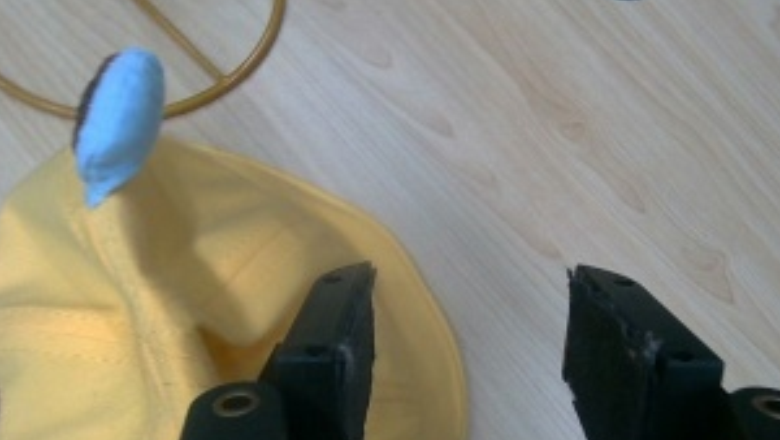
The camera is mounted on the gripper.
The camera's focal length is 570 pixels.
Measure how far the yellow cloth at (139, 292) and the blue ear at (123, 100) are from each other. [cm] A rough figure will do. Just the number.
5
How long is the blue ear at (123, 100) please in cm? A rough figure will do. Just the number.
4
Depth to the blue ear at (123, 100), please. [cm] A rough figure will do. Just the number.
13
